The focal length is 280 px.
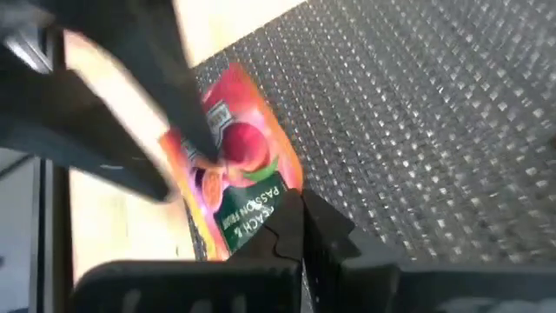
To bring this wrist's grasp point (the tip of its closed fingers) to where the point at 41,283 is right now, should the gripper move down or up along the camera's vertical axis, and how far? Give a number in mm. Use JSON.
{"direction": "down", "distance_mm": 56}

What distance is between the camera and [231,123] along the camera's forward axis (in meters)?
0.115

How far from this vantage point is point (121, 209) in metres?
0.164

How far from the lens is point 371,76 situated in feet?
0.440

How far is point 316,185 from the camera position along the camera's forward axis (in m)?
0.126

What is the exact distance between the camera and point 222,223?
0.119 m

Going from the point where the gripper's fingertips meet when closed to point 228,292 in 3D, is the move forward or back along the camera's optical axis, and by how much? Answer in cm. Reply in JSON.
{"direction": "back", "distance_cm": 7.2}

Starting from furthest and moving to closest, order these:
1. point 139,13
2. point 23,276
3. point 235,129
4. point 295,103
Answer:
point 23,276, point 295,103, point 235,129, point 139,13

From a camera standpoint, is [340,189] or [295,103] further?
[295,103]

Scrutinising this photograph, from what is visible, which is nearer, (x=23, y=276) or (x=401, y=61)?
(x=401, y=61)

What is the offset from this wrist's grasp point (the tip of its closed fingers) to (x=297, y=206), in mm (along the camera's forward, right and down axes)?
(-24, -4, -4)

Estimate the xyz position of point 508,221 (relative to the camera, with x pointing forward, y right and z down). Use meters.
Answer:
(0.097, 0.080, 0.022)

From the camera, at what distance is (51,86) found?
0.343 feet

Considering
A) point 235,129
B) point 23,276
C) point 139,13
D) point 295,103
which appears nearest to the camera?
point 139,13

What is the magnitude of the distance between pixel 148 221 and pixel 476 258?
0.150m

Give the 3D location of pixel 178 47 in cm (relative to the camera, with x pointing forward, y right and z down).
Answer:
(9.9, -3.5, -3.9)

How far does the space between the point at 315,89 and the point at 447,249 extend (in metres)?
0.090

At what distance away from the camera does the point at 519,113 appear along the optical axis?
107 millimetres

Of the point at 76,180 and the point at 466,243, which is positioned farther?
the point at 76,180

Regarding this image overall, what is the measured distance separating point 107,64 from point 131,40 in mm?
152

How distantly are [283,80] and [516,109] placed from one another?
0.333 feet

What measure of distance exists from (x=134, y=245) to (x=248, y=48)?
5.05 inches

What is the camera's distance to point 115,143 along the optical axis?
0.114m

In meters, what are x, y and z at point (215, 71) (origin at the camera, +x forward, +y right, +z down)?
(0.171, -0.038, -0.052)

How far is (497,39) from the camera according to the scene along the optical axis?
119mm

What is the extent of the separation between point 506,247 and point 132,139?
146mm

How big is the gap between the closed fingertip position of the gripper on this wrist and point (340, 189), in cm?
2.1
